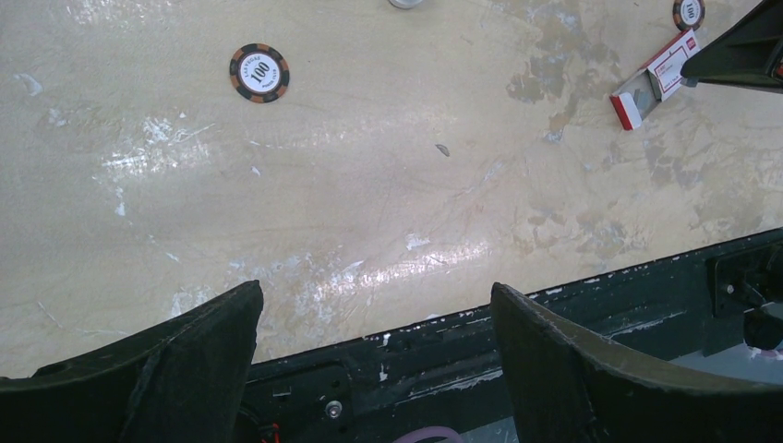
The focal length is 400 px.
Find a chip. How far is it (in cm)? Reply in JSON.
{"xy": [259, 74], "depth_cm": 27.6}
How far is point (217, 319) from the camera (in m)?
0.108
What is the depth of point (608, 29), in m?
0.364
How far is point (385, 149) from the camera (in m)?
0.312
